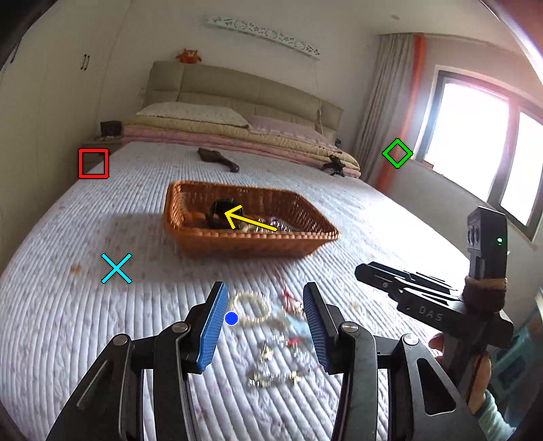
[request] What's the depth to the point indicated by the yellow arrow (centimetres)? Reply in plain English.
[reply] I'd estimate 36.3 centimetres.
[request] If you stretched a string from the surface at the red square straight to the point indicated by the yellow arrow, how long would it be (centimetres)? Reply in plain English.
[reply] Around 163.1 centimetres, point to point.
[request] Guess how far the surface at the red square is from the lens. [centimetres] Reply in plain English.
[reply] About 117.8 centimetres.
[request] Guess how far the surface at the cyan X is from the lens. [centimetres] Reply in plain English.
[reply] 23.0 centimetres, roughly.
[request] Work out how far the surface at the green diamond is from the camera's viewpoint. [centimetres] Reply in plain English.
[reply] I'd say 176.3 centimetres.
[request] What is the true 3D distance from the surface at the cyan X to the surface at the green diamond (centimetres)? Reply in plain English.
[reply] Straight line: 234.8 centimetres.
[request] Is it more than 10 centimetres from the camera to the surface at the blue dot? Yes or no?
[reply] Yes
